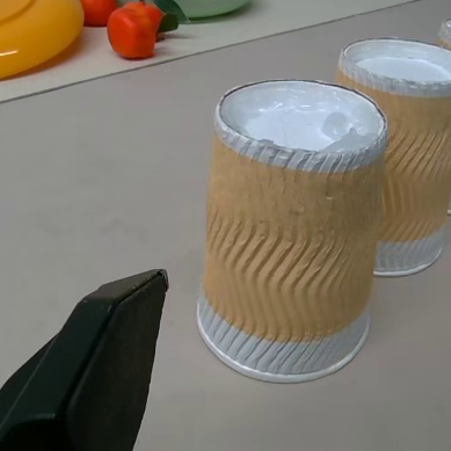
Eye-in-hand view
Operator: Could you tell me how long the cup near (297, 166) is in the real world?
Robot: It's about 100 mm long.
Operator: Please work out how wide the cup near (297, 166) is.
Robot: That'd be about 57 mm.
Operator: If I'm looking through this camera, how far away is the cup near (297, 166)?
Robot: It's 124 mm away.
